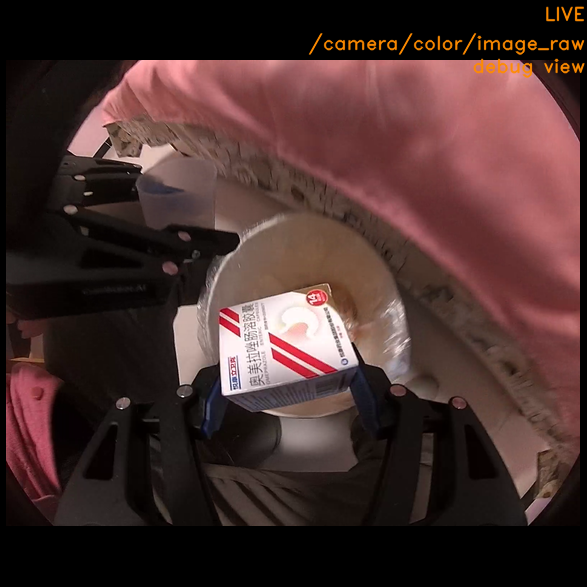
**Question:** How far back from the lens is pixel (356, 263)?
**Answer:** 288 millimeters

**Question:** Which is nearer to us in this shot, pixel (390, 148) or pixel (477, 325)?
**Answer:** Pixel (390, 148)

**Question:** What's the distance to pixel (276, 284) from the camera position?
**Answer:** 428 millimeters

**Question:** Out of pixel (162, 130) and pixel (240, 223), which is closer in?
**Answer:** Pixel (162, 130)

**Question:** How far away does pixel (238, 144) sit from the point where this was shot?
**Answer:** 237 millimeters

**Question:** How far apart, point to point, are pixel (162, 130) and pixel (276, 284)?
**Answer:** 456 millimeters

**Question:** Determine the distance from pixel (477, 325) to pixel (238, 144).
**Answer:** 360 millimeters

